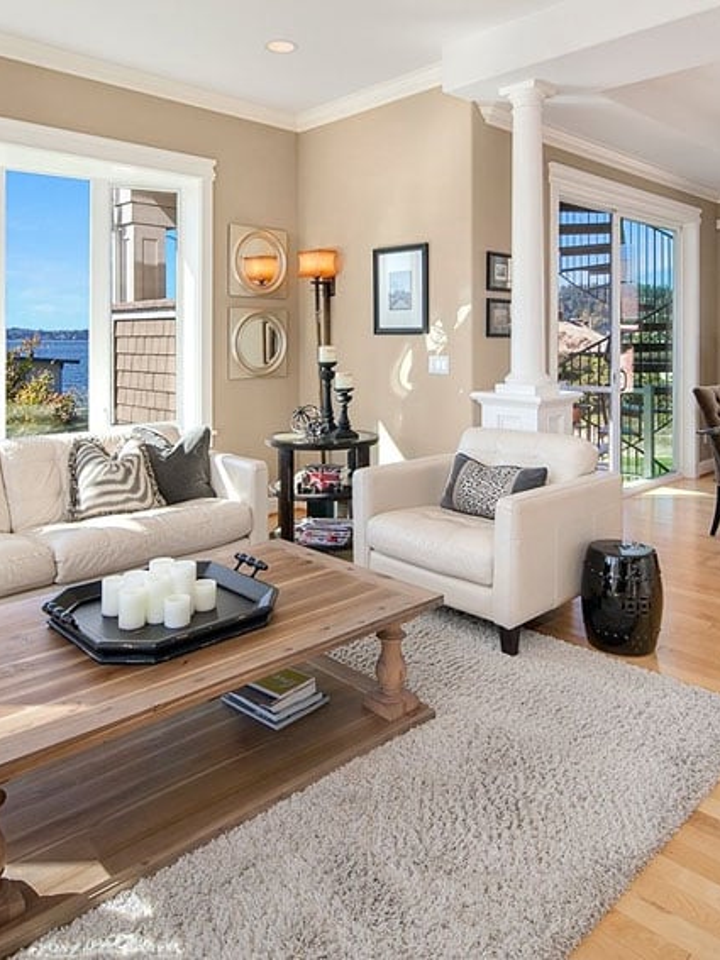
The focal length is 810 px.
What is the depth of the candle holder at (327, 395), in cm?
463.3
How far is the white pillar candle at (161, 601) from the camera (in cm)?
221.7
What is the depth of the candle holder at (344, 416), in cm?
459.4
